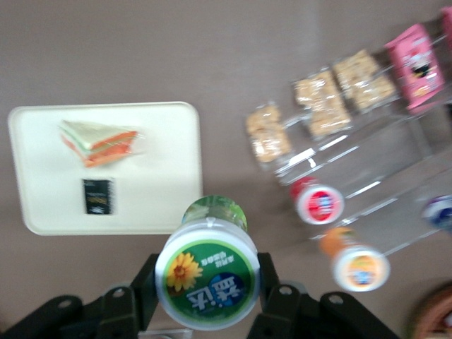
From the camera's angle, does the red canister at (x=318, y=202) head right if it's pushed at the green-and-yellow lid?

No.

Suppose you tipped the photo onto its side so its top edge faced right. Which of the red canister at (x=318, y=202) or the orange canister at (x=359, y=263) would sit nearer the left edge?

The orange canister.

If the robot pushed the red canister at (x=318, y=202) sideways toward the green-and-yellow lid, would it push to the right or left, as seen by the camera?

Left.

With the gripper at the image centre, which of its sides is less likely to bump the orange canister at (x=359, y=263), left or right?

Left.

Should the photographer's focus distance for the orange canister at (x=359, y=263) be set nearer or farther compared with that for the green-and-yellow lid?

Farther.

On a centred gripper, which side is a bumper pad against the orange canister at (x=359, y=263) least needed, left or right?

Left.

